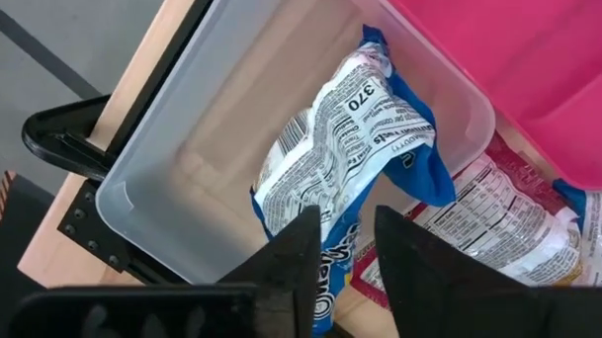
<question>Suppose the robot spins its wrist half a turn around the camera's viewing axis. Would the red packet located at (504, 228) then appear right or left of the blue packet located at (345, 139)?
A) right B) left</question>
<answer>B)</answer>
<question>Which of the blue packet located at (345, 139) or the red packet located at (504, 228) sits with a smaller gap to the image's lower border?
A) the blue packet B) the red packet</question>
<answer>B)</answer>
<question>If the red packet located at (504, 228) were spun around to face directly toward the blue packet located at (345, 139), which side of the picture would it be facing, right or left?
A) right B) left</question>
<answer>B)</answer>
